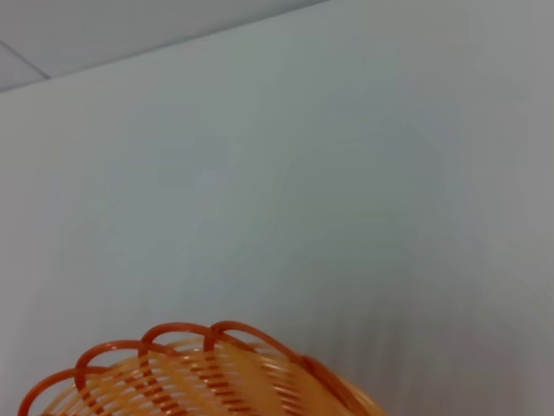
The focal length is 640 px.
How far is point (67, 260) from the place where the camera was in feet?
1.357

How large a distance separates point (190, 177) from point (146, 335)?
0.099 m

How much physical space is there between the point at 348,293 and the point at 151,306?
4.79 inches

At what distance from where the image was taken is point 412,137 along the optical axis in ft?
1.019

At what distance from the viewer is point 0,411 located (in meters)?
0.385

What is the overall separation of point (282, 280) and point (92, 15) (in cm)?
25.2

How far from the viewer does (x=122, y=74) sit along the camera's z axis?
476mm

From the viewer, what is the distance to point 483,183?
279mm

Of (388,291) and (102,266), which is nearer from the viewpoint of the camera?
(388,291)

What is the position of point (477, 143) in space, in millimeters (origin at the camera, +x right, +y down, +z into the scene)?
(90, -29, 290)

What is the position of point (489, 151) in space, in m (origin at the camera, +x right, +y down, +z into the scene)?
(0.094, -0.025, 0.285)

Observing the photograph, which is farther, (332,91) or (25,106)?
(25,106)

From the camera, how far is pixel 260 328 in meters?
0.309

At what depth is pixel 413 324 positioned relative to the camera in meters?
0.268

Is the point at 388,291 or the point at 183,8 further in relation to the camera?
the point at 183,8

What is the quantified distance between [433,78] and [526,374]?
151 millimetres

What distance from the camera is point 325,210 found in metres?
0.319

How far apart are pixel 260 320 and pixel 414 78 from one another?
0.473 feet

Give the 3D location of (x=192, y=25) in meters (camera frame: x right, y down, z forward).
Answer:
(-0.058, -0.124, 0.437)

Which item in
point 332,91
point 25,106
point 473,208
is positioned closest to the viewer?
point 473,208

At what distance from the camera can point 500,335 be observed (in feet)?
0.811

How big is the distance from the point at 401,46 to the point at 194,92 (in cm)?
14.4

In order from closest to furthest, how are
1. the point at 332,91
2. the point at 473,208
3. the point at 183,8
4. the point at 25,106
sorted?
the point at 473,208, the point at 332,91, the point at 183,8, the point at 25,106
